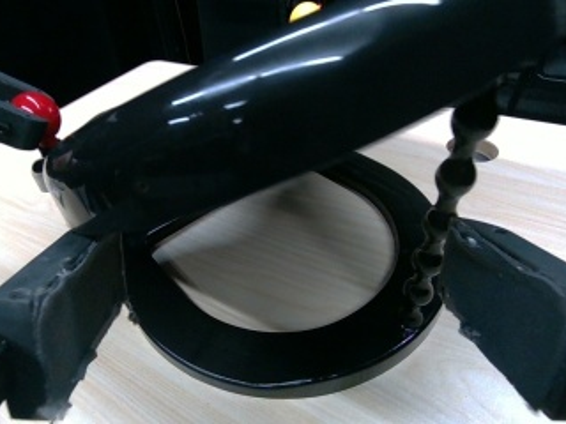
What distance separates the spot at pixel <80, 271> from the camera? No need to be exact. 72 mm
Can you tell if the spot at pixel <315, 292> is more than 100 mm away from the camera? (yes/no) Yes
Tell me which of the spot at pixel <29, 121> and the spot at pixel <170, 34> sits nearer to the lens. The spot at pixel <29, 121>
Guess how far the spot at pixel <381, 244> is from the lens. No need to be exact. 330 mm
